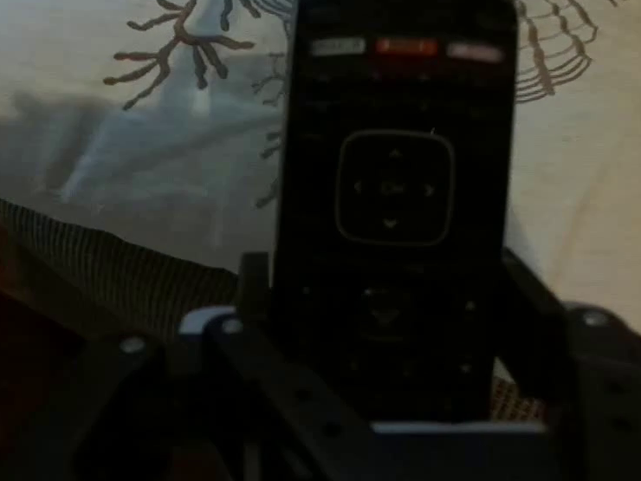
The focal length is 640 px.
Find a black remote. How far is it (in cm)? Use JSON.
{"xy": [401, 60], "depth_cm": 14.1}
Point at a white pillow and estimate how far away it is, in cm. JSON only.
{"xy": [78, 87], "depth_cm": 27.3}
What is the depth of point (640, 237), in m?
0.247
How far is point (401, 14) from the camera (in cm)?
14.2
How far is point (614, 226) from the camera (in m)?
0.248
